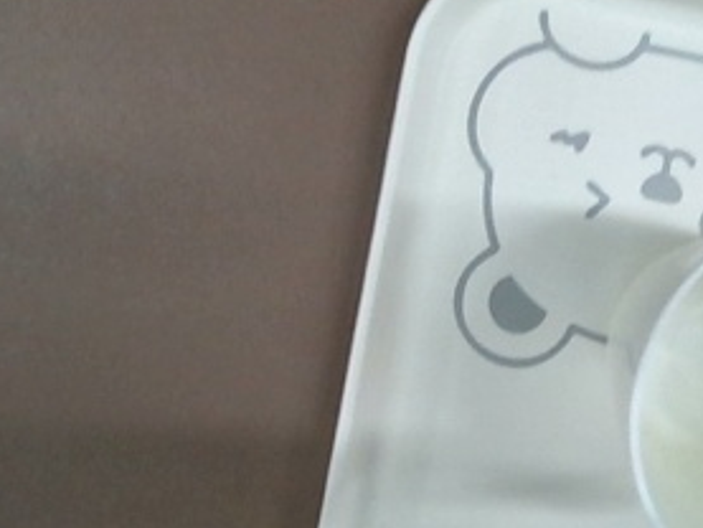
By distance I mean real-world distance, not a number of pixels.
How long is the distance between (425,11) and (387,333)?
3.15 inches

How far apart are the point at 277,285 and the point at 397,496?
0.062 m

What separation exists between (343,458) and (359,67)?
3.88 inches

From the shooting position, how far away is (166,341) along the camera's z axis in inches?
10.28

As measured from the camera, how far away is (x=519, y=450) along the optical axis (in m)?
0.251

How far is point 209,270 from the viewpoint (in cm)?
25.9

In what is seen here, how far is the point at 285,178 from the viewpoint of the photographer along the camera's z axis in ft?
0.838

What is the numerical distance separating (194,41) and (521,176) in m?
0.088

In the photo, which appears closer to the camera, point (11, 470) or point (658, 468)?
point (658, 468)

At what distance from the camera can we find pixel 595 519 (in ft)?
0.821

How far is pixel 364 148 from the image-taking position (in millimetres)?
253

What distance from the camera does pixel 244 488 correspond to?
261mm

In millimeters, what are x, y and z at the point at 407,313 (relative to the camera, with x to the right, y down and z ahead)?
(15, 13, 251)

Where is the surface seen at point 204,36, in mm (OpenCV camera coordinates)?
(-36, -57, 255)

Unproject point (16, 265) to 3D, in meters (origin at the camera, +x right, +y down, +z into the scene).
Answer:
(-0.082, 0.000, 0.264)

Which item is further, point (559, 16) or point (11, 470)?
point (11, 470)

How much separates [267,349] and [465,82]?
8.4 centimetres

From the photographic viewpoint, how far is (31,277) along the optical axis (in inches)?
10.37

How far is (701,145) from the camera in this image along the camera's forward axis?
241mm

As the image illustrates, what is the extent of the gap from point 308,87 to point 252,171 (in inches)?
1.00
